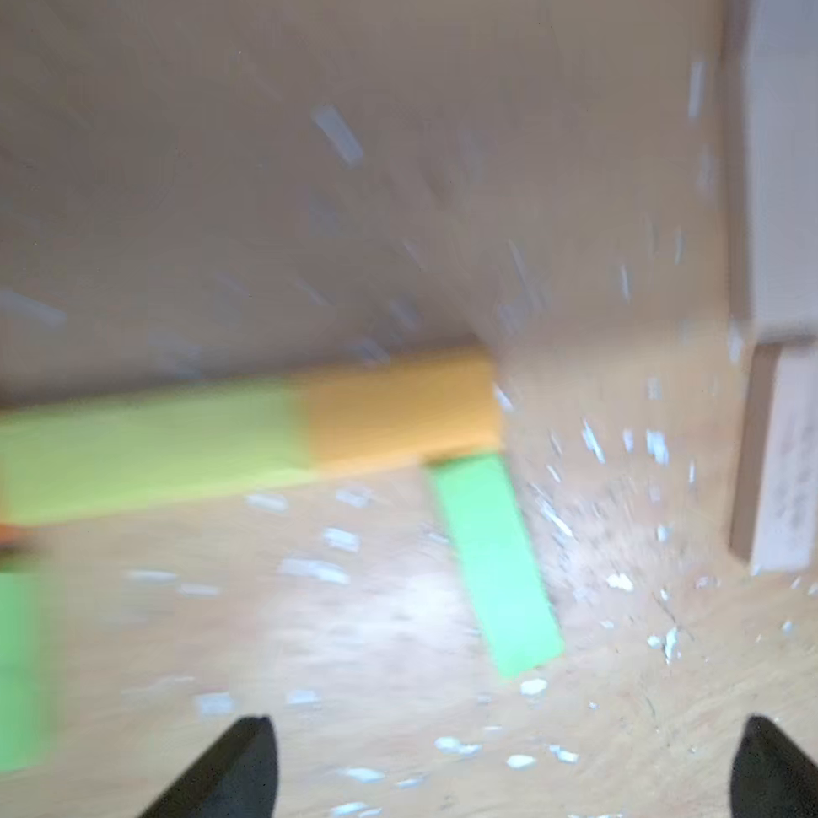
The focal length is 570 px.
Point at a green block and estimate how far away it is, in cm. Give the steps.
Position in the image: (495, 562)
Endpoints: (461, 457), (531, 669)
Span in pixels = √((531 − 461)² + (669 − 457)²) = 223 px
Physical span ≈ 7.9 cm
Depth = focal length × physical span ÷ span in pixels = 570 × 7.9 ÷ 223 = 20.2 cm
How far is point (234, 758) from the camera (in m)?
0.08
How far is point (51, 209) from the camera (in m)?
0.16
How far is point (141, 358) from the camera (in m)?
0.17
